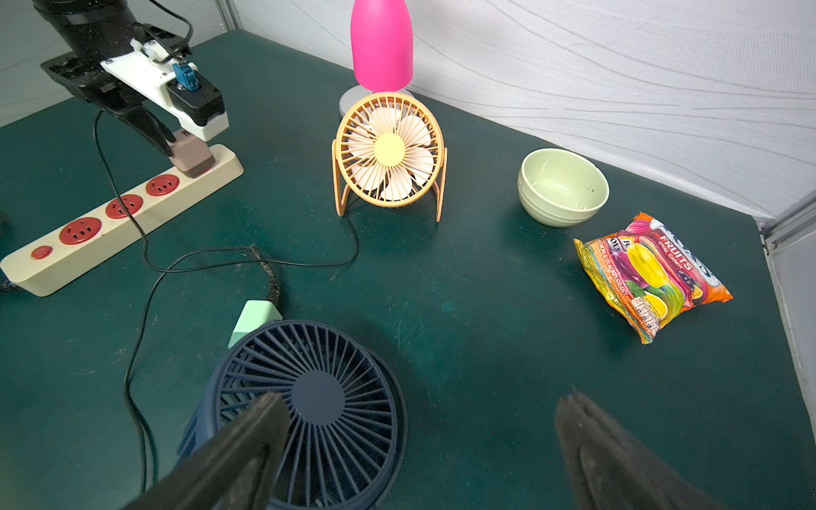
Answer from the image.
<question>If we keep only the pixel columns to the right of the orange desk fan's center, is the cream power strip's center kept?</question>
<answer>No.</answer>
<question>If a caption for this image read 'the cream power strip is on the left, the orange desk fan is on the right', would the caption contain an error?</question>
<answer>No.</answer>
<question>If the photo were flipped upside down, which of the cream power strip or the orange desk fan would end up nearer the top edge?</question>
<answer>The cream power strip.</answer>
